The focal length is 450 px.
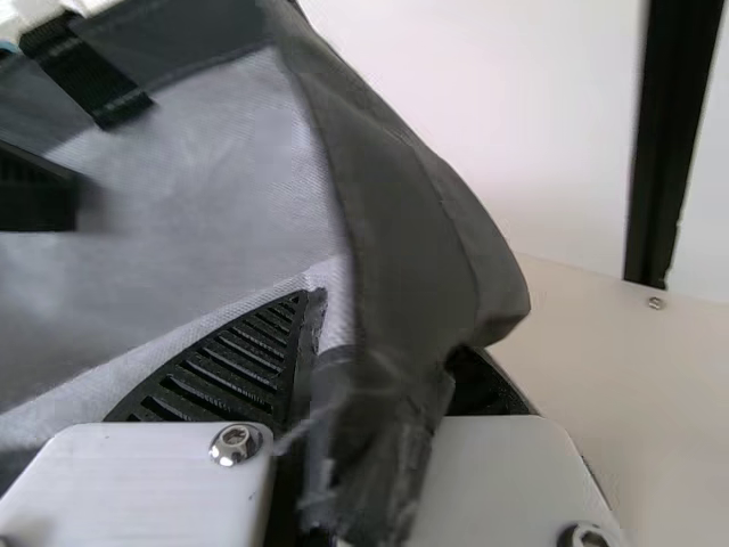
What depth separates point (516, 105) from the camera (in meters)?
0.388

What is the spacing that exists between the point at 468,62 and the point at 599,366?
0.980 ft

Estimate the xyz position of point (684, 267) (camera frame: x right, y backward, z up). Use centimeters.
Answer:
(29.1, -40.5, 0.5)

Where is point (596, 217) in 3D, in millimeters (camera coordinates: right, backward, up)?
(220, -424, 53)

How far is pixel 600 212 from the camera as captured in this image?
0.416 meters

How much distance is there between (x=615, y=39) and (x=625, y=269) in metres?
0.233

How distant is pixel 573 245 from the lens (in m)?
0.469

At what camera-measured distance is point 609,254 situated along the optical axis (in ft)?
1.470

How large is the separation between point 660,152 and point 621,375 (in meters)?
0.195

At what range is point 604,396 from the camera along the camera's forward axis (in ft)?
1.291

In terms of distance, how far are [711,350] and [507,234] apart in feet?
0.727

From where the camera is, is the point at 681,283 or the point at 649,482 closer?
the point at 649,482

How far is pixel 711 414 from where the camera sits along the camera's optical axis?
0.356 metres

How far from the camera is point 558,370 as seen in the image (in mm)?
423

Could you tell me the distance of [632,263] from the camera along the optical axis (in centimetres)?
43.8

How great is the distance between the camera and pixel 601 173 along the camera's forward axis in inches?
15.21

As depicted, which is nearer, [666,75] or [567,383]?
[666,75]

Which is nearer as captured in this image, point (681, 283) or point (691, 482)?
point (691, 482)

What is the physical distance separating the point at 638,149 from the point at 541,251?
17.1cm

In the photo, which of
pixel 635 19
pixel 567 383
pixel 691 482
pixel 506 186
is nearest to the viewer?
pixel 635 19

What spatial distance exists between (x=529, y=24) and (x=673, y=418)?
0.334 metres

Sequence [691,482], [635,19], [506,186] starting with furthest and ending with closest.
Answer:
[506,186] > [691,482] > [635,19]

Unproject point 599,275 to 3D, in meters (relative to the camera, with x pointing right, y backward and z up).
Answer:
(0.250, -0.475, -0.003)
